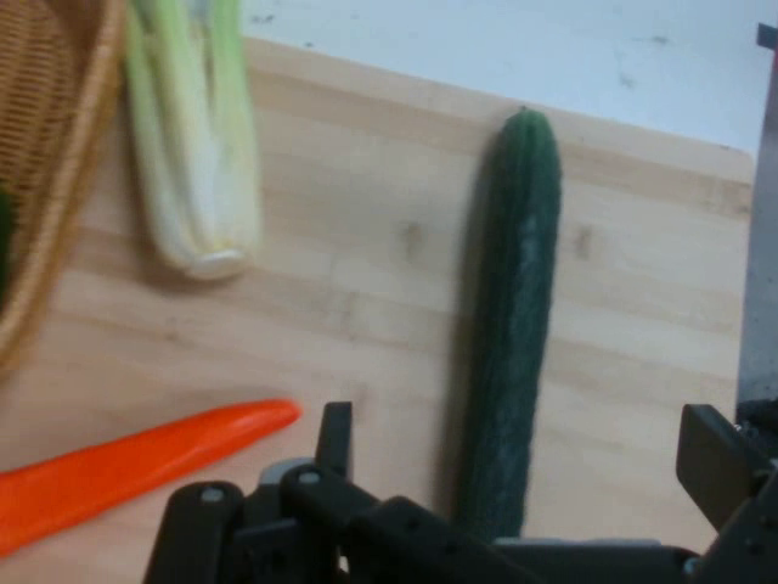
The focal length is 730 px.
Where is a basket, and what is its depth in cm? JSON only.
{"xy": [61, 45], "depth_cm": 41.9}
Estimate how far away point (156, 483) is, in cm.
34.5
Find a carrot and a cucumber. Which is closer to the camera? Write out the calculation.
Carrot: pixel (50, 495), depth ≈ 33.3 cm
Cucumber: pixel (523, 207), depth ≈ 37.3 cm
Comparison: 33.3 < 37.3
Answer: carrot
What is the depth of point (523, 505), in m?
0.350
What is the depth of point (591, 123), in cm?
43.7
